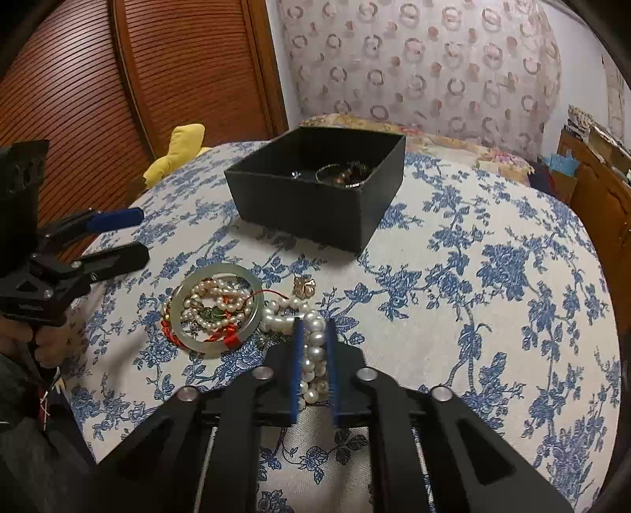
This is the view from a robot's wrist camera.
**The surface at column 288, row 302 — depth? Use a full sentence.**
From the viewpoint of this photo, the surface at column 288, row 302 is 16.2 centimetres away.

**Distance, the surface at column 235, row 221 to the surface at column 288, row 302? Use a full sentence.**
The estimated distance from the surface at column 288, row 302 to the surface at column 235, row 221 is 12.0 centimetres.

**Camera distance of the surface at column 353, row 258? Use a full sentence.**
The surface at column 353, row 258 lies at roughly 18.1 centimetres from the camera.

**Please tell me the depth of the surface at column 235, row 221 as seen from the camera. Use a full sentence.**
The z-distance from the camera to the surface at column 235, row 221 is 23.7 centimetres.

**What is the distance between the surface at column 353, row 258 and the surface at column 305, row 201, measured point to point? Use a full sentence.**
The direct distance between the surface at column 353, row 258 and the surface at column 305, row 201 works out to 5.5 centimetres.

